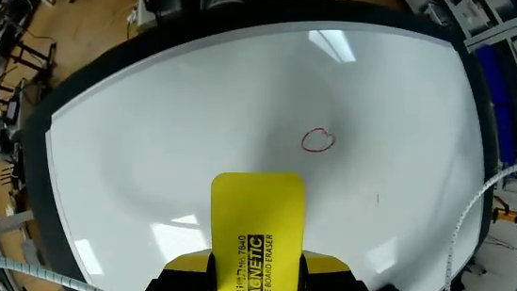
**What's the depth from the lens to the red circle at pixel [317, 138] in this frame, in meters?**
The depth is 0.210 meters.

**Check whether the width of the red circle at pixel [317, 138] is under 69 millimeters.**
yep

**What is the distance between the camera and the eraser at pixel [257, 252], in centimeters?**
I'd estimate 8.8 centimeters.

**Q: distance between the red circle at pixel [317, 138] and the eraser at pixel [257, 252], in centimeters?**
They're about 15.6 centimeters apart.

